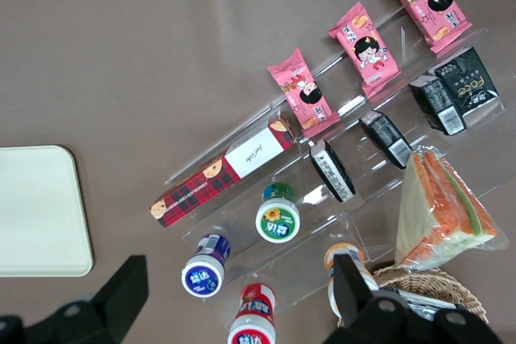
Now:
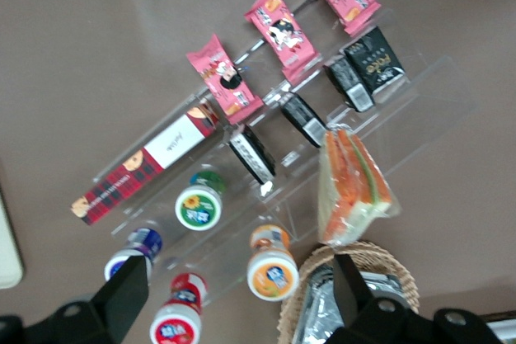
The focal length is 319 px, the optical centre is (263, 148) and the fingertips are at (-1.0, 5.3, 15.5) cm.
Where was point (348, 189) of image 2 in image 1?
[447, 216]
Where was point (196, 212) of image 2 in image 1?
[276, 225]
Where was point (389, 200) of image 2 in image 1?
[494, 233]
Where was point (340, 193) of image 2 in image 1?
[438, 220]
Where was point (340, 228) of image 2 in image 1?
[426, 254]
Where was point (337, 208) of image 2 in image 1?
[430, 234]
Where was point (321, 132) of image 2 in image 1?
[407, 153]
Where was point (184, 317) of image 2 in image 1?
[261, 328]
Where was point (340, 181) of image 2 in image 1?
[437, 208]
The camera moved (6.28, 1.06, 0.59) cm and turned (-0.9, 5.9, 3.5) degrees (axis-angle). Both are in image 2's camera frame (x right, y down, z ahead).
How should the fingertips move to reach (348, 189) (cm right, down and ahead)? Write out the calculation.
Match in image 1: (447, 216)
Lens distortion: small
Without the rotation = (447, 216) rotated by (0.9, -5.9, -3.5) degrees = (408, 198)
Parallax in x = 408 − 348 = 60 px
Pixels from centre = 408 − 263 = 145 px
Depth = (focal length × move right − pixels from centre × move ahead) ÷ parallax = (319 × 6.28 − 145 × 0.59) ÷ 60 = (2003.32 − 85.55) ÷ 60 = 1917.77 ÷ 60 = 32.0 cm
Right of the camera = (x − centre x) × depth ÷ focal length = (348 − 263) × 32.0 ÷ 319 = 8.5 cm
Down from the camera = (y − centre y) × depth ÷ focal length = (189 − 148) × 32.0 ÷ 319 = 4.1 cm
From the fingertips = (right, down, depth) − fingertips = (8.5, 4.1, 32.0) − (-1.0, 5.3, 15.5) = (9.5, -1.2, 16.5) cm
If I closed now, would that point be between the fingertips? no
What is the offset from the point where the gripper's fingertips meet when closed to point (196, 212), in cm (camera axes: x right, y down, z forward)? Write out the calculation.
Match in image 1: (276, 225)
Lens distortion: small
Without the rotation = (276, 225) rotated by (0.9, -5.9, -3.5) degrees = (248, 220)
Parallax in x = 248 − 196 = 52 px
Pixels from centre = 248 − 263 = -15 px
Depth = (focal length × move right − pixels from centre × move ahead) ÷ parallax = (319 × 6.28 − (-15) × 0.59) ÷ 52 = (2003.32 − (-8.85)) ÷ 52 = 2012.17 ÷ 52 = 38.7 cm
Right of the camera = (x − centre x) × depth ÷ focal length = (196 − 263) × 38.7 ÷ 319 = -8.1 cm
Down from the camera = (y − centre y) × depth ÷ focal length = (212 − 148) × 38.7 ÷ 319 = 7.8 cm
From the fingertips = (right, down, depth) − fingertips = (-8.1, 7.8, 38.7) − (-1.0, 5.3, 15.5) = (-7.1, 2.5, 23.2) cm
If I closed now, would that point be between the fingertips? no
